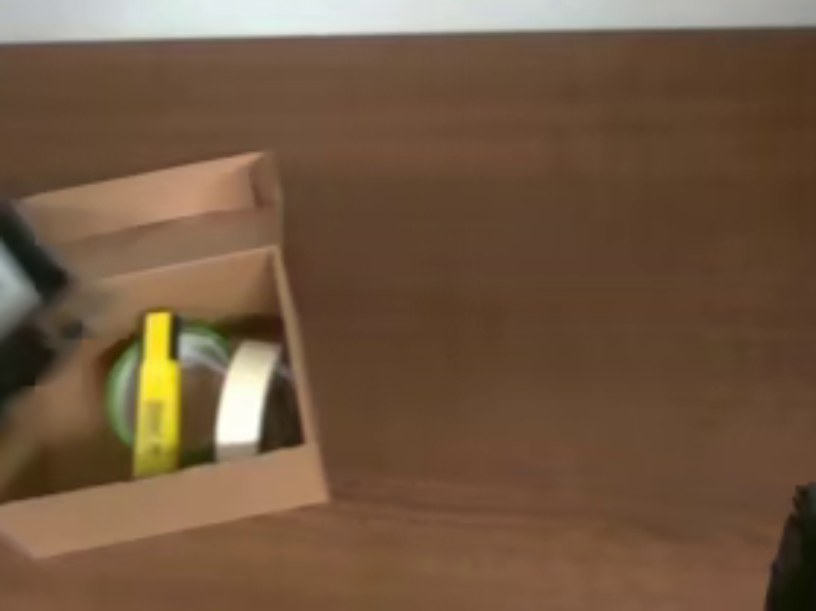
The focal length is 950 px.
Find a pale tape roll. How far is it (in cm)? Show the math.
Position in the image: (261, 355)
Edges: (230, 457), (259, 344)
Size in the image = sqrt((259 - 230)^2 + (457 - 344)^2) = 117 px
True size: about 6.8 cm
Distance = focal length * true size / size in the image = 950 * 6.8 / 117 = 55.2 cm
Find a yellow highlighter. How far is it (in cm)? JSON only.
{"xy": [156, 428], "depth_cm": 57.2}
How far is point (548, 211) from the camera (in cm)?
70.7
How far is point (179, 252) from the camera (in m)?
0.621
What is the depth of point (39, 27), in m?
0.860
